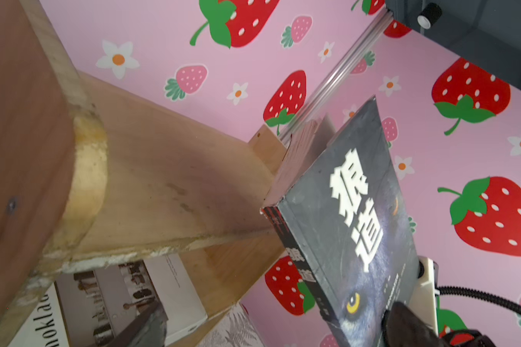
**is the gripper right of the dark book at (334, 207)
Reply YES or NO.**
NO.

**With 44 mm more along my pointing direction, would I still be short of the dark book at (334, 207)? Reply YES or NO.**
YES.

